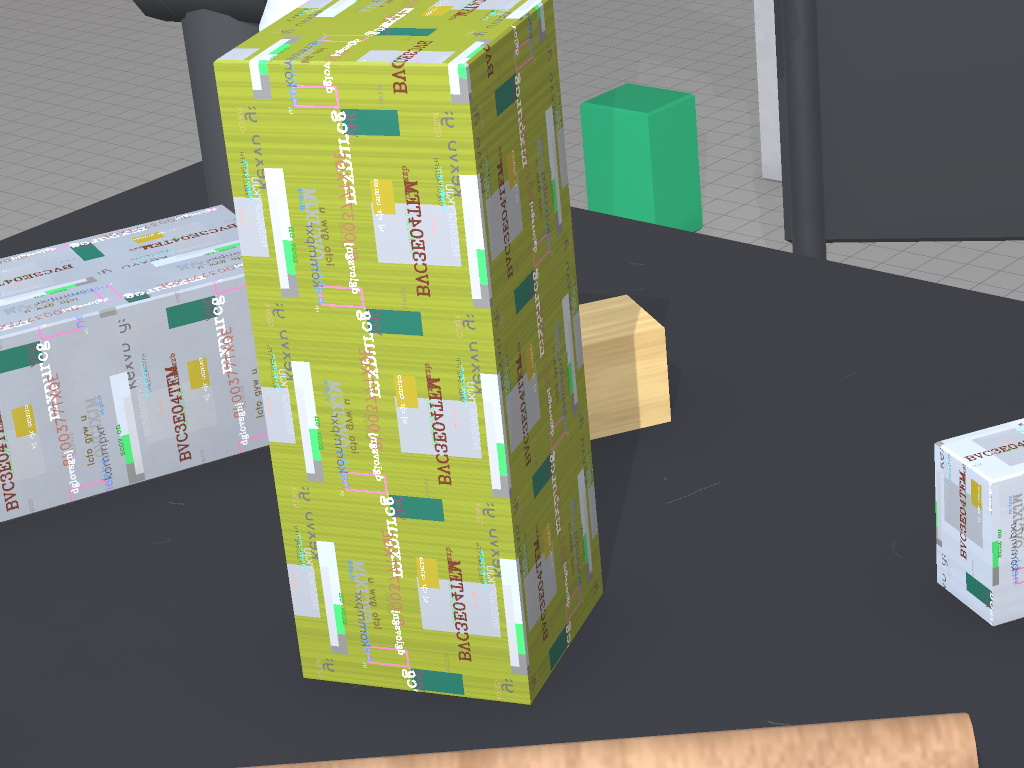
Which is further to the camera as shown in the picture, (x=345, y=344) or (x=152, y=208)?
(x=152, y=208)

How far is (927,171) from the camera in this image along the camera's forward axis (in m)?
1.902

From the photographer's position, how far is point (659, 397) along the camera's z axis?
2.795 ft

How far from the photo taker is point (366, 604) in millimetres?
692

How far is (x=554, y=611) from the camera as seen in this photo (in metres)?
0.701

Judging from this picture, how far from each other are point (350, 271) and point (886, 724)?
18.9cm

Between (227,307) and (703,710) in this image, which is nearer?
(703,710)

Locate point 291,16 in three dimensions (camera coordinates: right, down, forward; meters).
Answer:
(-0.063, -0.105, 0.669)

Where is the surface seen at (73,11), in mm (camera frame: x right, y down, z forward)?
(-981, -834, 5252)

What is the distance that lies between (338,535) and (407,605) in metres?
0.029

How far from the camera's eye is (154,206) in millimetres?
1133

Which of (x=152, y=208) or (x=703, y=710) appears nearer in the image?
(x=703, y=710)

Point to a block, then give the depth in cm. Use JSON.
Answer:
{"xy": [623, 367], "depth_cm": 84.3}

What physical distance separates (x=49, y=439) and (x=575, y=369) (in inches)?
8.70

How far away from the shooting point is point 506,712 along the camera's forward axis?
685 millimetres

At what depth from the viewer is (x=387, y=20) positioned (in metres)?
0.655

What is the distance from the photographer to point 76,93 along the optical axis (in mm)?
4641
